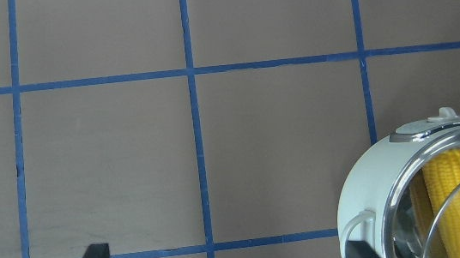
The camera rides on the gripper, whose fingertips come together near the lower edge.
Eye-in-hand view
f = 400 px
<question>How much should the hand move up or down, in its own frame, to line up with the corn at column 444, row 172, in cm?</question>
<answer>4.6cm down</answer>
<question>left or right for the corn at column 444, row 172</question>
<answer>Right</answer>
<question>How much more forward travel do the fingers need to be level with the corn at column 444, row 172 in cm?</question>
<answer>29.4cm</answer>
